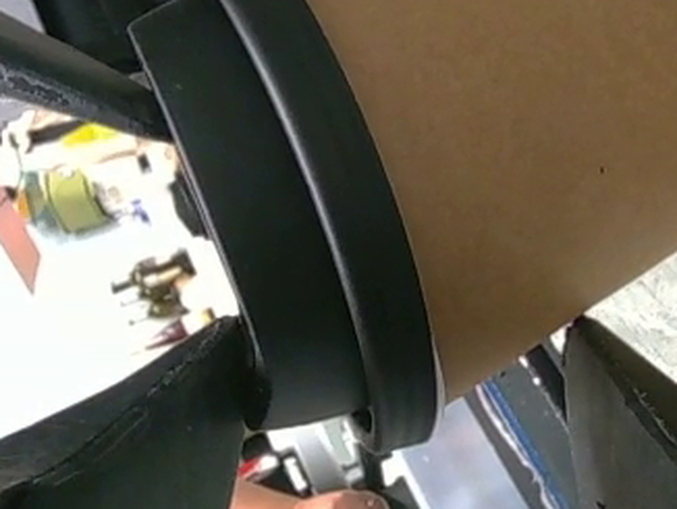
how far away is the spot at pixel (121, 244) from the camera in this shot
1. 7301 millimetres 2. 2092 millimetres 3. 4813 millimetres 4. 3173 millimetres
4. 3173 millimetres
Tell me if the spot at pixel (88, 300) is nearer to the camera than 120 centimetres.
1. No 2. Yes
1. No
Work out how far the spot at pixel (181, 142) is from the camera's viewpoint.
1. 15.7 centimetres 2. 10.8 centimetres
2. 10.8 centimetres
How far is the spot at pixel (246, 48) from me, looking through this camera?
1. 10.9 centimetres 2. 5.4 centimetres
1. 10.9 centimetres
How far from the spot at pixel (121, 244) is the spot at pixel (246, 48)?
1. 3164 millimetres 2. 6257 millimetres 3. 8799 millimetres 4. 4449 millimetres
1. 3164 millimetres
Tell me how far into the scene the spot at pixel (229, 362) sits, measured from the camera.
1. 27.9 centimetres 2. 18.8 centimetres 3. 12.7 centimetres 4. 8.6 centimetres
3. 12.7 centimetres
